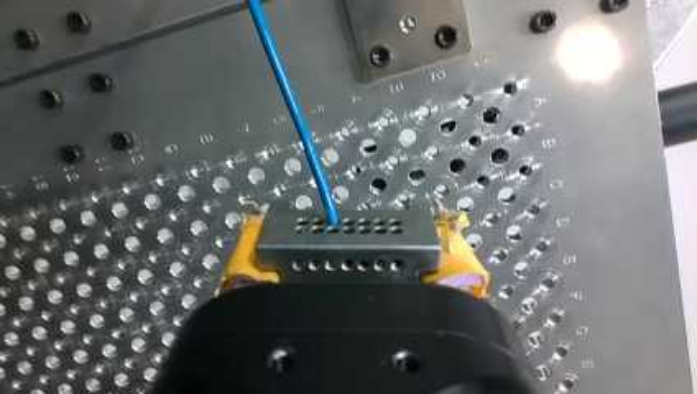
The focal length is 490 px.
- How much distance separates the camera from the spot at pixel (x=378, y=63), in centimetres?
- Close to 25.0 cm.
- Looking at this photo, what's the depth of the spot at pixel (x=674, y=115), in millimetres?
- It's about 275 mm away.
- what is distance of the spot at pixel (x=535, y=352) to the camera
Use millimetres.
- Its depth is about 282 mm.
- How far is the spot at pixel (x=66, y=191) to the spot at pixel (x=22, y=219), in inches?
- Best guess: 1.5 in.
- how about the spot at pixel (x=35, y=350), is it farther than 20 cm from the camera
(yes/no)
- Yes.
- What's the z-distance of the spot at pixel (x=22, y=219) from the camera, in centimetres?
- It's about 30.4 cm away.
